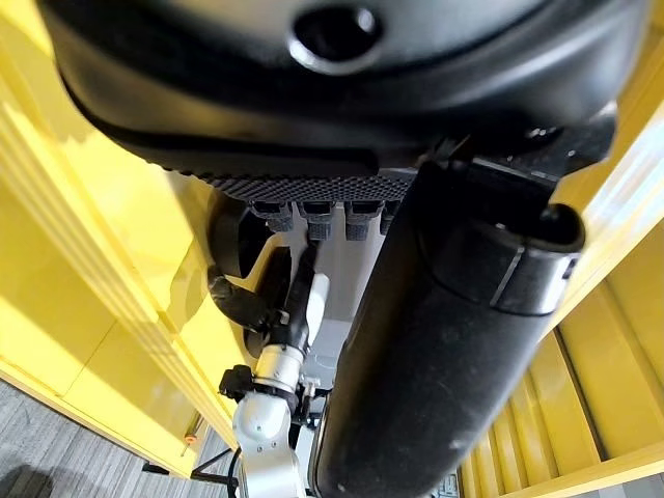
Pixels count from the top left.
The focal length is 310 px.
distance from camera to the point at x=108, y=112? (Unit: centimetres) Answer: 6.3 centimetres
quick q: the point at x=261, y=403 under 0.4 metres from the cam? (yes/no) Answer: Yes
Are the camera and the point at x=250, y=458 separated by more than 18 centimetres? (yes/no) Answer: Yes
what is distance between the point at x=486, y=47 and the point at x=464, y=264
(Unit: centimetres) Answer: 3.6 centimetres
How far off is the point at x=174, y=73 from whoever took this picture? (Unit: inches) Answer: 2.2 inches
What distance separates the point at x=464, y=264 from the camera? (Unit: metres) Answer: 0.062 metres
